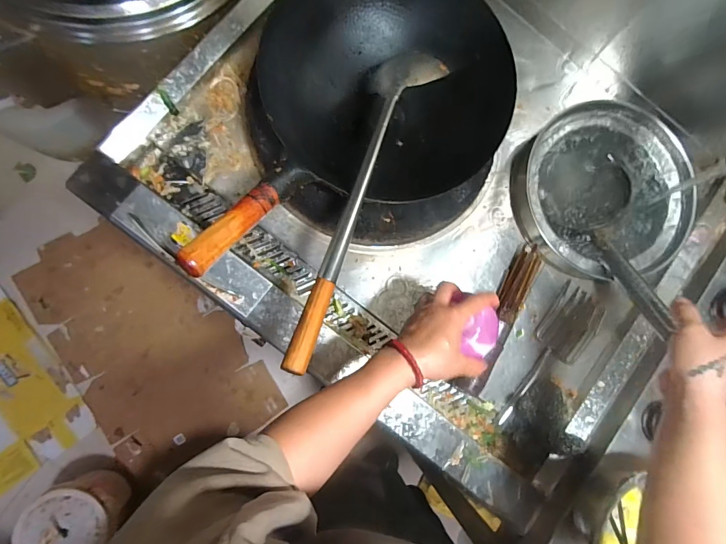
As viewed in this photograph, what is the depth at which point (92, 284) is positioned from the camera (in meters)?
1.37

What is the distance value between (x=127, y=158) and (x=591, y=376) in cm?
84.9

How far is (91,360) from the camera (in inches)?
53.93

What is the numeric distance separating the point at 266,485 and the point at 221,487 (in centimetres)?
4.0

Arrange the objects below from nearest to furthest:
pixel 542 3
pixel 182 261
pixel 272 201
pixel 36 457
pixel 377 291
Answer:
pixel 182 261 → pixel 272 201 → pixel 377 291 → pixel 542 3 → pixel 36 457

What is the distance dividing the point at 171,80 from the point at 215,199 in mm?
188

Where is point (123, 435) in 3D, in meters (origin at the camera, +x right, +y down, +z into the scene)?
(-0.844, 0.582, 1.344)

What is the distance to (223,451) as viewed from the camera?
0.32 m

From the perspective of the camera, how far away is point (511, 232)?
701 mm

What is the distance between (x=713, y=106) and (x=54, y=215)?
1.85 m

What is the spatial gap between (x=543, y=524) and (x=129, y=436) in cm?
135.5

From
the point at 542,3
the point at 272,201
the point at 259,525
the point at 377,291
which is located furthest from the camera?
the point at 542,3

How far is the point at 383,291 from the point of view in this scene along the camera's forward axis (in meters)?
0.66

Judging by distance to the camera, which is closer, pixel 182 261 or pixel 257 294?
pixel 182 261

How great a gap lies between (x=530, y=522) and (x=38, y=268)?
1625 mm

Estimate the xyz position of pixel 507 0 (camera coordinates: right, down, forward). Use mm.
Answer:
(274, -513, 755)

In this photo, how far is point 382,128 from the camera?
551 millimetres

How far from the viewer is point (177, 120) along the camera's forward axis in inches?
25.38

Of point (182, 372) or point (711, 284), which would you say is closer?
point (711, 284)

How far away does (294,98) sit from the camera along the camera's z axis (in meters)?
0.59

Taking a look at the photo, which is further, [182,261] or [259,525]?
[182,261]

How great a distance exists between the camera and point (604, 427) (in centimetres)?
61.1

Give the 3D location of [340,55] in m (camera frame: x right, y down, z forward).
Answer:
(-0.037, -0.350, 0.644)
